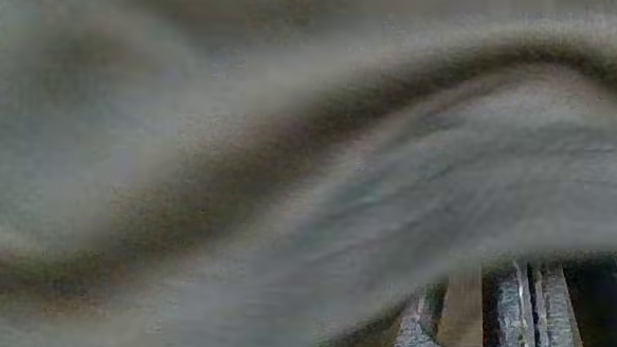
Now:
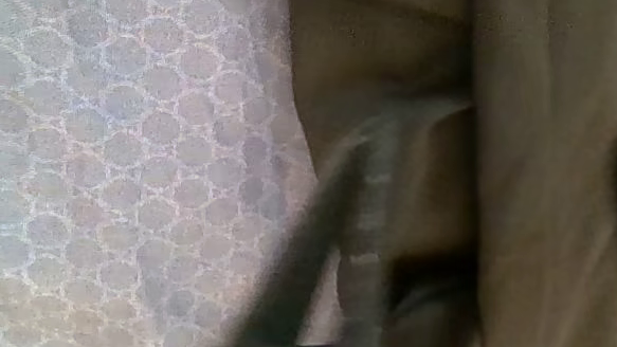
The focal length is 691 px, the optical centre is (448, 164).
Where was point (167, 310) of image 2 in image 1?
out of view
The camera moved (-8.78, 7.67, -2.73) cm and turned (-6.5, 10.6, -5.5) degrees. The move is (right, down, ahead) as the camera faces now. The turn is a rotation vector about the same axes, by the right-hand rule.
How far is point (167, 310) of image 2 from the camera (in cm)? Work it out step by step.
Same point in image 1: out of view, so can't triangulate
Depth by eye: about 15.2 cm
